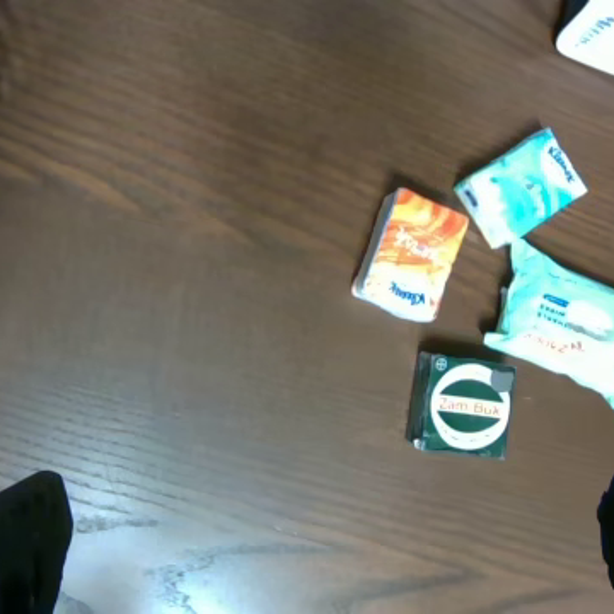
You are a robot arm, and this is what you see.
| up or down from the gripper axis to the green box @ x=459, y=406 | Down |
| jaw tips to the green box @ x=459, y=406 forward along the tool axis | 22 cm |
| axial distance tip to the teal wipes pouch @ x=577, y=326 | 26 cm |
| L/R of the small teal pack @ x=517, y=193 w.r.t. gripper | Right |
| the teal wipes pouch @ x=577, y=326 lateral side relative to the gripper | Right |
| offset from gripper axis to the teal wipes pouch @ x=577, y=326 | 17 cm to the right / 10 cm down |
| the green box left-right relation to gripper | Right |
